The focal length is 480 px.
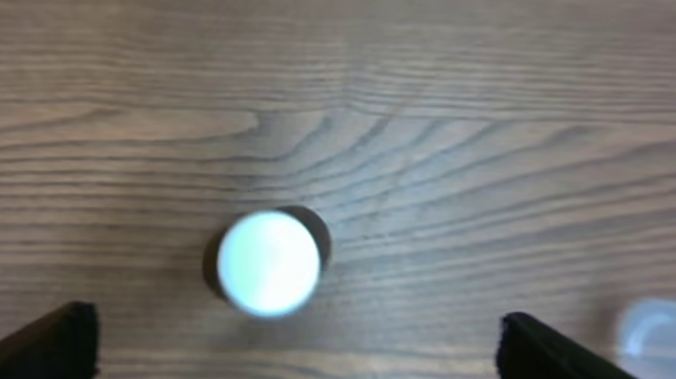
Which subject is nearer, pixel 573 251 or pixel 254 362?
pixel 254 362

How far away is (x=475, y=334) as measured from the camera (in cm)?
26.1

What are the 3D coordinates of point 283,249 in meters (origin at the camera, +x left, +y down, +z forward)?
(0.016, 0.018, 0.140)

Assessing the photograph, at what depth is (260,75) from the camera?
256 millimetres

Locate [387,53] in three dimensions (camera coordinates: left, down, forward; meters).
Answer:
(-0.028, -0.078, 0.268)

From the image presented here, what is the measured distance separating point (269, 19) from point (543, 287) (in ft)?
0.692

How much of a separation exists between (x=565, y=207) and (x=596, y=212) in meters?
0.018

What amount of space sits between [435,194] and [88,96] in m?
0.195

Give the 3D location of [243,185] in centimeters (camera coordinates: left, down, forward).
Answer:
(5.1, -0.2, 24.9)

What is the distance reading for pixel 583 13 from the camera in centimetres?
29.0

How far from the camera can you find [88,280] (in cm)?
23.2

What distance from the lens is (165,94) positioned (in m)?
0.247

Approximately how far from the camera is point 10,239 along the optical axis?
228 millimetres

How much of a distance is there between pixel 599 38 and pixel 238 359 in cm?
27.5

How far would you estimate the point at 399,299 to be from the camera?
256mm

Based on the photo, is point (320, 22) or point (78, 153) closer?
point (78, 153)

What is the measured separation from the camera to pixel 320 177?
256mm

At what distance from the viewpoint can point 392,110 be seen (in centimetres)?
26.6

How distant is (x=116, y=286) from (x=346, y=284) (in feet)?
0.387

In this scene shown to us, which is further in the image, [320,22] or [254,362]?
[320,22]
